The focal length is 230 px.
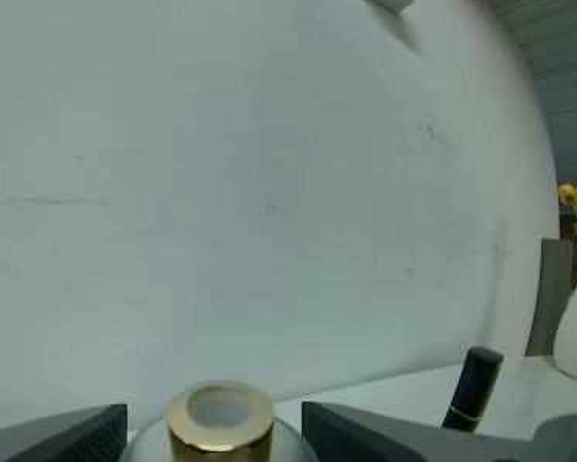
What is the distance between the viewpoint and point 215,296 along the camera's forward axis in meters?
0.16

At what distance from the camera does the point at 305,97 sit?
22.1 centimetres

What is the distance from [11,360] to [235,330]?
0.18 metres

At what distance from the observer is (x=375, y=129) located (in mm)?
263

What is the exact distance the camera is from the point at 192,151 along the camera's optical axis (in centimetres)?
16.6

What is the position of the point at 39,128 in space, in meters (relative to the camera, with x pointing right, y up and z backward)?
(-0.168, 0.091, -0.111)

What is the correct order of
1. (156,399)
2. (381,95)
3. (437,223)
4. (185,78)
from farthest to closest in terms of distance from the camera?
(437,223)
(381,95)
(185,78)
(156,399)

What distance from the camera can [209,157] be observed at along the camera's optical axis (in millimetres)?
172

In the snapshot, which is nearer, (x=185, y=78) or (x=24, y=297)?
(x=24, y=297)

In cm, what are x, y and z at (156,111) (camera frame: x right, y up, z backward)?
(-9.1, 9.5, -15.6)

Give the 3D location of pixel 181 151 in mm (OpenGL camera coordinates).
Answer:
(-74, 61, -162)

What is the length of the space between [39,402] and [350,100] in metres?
0.40

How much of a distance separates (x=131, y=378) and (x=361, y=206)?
25.5cm

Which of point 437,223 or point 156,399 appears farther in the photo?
point 437,223

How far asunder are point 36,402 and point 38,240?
13.2cm

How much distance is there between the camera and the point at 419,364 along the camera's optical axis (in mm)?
290

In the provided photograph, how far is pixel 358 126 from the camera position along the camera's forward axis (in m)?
0.25

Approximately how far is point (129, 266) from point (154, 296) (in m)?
0.03

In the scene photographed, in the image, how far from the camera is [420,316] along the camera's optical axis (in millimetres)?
287

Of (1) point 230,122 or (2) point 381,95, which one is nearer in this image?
(1) point 230,122

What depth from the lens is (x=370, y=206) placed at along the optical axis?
9.73 inches

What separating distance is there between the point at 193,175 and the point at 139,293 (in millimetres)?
95

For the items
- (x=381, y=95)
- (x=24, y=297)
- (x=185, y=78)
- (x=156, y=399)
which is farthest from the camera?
(x=381, y=95)
